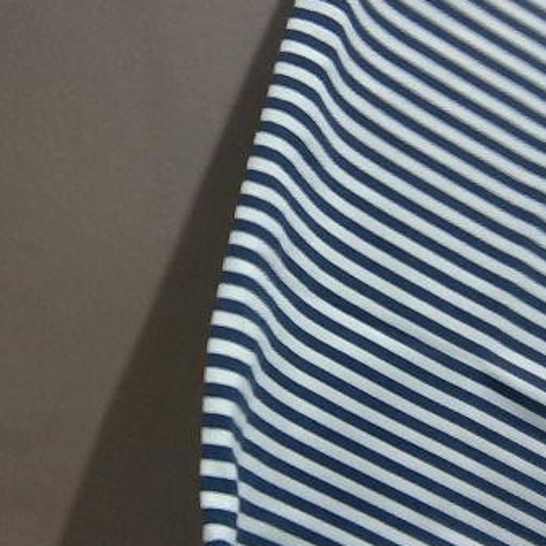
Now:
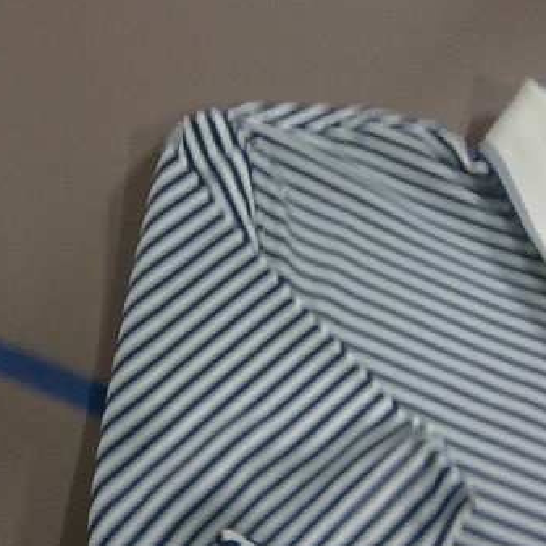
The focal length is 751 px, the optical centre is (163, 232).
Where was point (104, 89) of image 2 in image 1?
out of view
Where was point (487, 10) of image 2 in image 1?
out of view
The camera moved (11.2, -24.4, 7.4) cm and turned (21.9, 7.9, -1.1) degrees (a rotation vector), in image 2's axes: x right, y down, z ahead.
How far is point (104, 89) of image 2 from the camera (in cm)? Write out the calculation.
Match in image 1: out of view, so can't triangulate
Estimated depth ≈ 28.9 cm
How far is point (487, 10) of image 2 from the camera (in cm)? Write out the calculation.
Match in image 1: out of view, so can't triangulate
Estimated depth ≈ 35.7 cm
